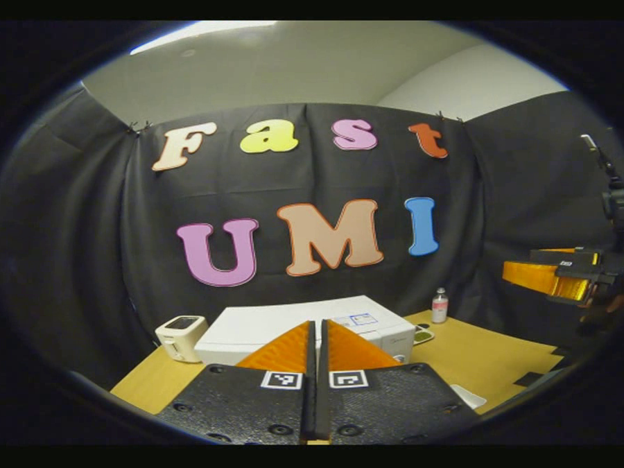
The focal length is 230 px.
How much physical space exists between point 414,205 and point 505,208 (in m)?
0.42

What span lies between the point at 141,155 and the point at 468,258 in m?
1.42

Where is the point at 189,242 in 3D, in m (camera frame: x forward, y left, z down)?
(0.674, 0.419, 0.030)

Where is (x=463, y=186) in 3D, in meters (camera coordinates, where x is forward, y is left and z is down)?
(0.731, -0.618, -0.226)

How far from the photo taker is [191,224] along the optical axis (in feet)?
2.22

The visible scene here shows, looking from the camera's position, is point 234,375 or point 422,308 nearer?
point 234,375

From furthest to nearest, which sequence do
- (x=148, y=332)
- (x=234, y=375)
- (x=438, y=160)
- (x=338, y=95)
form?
(x=338, y=95) > (x=438, y=160) > (x=148, y=332) > (x=234, y=375)

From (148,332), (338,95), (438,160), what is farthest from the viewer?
(338,95)

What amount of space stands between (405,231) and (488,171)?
1.649 ft

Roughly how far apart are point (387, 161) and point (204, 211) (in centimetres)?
69.7

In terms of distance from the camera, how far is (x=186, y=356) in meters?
0.45

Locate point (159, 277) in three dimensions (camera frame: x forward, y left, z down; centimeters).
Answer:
(65.3, 55.7, 17.7)

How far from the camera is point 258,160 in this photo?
0.71 metres

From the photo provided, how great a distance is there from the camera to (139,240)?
0.65 meters

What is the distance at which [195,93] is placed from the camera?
3.143 ft

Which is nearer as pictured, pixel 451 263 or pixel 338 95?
pixel 451 263

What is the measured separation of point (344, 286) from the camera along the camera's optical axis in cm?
72.9

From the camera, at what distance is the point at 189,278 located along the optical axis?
669mm

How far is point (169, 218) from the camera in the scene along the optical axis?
2.190 feet

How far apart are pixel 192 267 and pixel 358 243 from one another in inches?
22.82

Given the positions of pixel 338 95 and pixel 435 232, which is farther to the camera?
pixel 338 95

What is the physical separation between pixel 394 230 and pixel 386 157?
0.32 m

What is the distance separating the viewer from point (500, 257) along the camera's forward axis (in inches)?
24.94
